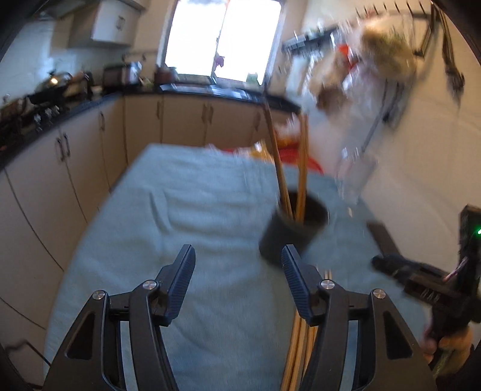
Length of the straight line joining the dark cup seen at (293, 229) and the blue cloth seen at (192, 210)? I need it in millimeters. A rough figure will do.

191 millimetres

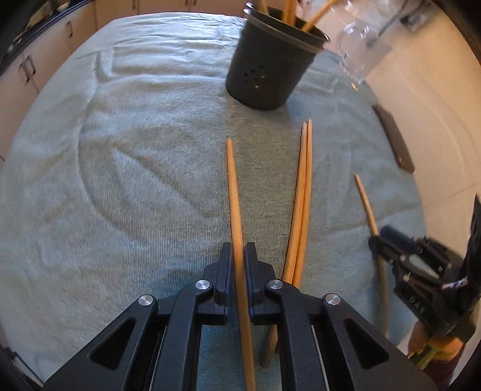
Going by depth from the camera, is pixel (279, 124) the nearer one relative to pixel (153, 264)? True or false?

false

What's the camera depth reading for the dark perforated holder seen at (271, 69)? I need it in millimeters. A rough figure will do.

131 millimetres

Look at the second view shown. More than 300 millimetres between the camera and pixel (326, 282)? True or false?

false

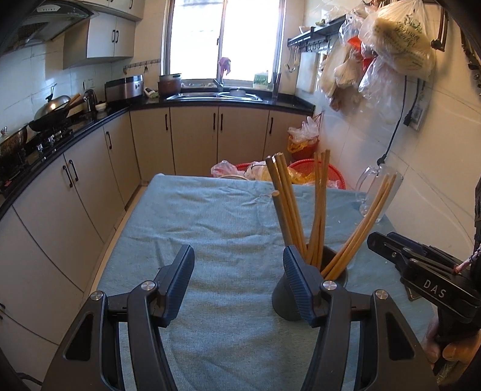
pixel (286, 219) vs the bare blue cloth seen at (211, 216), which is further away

the bare blue cloth seen at (211, 216)

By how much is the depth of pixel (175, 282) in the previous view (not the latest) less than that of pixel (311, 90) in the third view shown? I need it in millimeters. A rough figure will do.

1114 millimetres

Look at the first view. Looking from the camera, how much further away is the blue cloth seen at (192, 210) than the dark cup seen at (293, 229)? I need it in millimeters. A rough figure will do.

111 millimetres

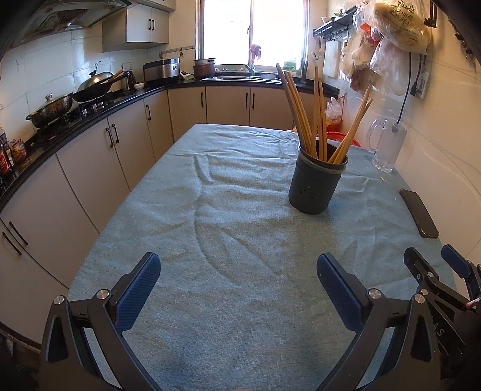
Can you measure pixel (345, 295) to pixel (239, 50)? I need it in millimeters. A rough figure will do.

2208 millimetres

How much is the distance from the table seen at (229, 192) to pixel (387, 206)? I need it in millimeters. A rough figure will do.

352 millimetres

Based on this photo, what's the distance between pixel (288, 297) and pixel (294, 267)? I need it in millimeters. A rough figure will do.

43 millimetres

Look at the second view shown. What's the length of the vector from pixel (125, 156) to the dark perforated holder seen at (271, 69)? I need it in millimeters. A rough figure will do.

145 millimetres

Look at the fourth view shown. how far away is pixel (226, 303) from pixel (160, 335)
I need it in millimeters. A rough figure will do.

85 millimetres

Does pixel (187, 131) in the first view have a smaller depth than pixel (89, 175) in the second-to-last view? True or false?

false

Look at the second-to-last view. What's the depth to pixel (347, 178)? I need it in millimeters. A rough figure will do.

855 millimetres

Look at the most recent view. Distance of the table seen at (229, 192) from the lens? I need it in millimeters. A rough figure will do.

325 millimetres

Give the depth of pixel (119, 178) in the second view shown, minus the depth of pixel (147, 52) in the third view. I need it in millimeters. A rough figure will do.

-1163 millimetres

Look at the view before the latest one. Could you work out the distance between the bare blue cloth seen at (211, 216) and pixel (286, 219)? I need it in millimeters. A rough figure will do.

231 millimetres

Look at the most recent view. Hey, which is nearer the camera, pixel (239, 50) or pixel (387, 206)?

pixel (387, 206)

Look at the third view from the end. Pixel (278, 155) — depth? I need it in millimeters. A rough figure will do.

169 millimetres

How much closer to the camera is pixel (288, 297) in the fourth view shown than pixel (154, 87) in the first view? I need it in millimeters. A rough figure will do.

1093 millimetres

